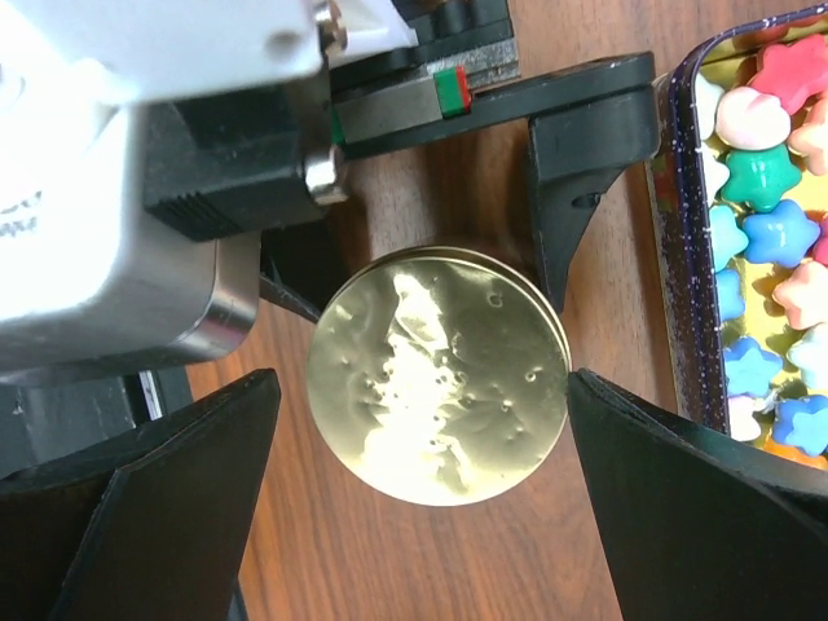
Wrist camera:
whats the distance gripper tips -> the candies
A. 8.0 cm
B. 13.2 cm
B

